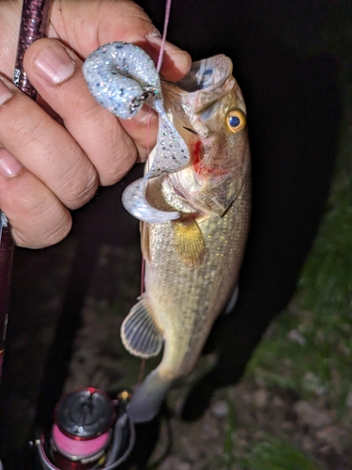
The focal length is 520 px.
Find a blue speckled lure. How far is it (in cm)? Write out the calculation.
Pixel: (124, 101)
Edges: (113, 42), (169, 219)
Apparent span = sqrt((169 - 113)^2 + (219 - 42)^2) = 186 px
True span ≈ 5.7 cm
Distance = focal length * true span / apparent span = 520 * 5.7 / 186 = 15.9 cm
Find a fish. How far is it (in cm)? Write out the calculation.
Pixel: (182, 207)
Edges: (151, 418), (193, 63)
Apparent span = sqrt((193 - 151)^2 + (418 - 63)^2) = 357 px
True span ≈ 15.2 cm
Distance = focal length * true span / apparent span = 520 * 15.2 / 357 = 22.1 cm
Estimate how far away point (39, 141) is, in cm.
21.0
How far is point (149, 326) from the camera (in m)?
0.272
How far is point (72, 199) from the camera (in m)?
0.235
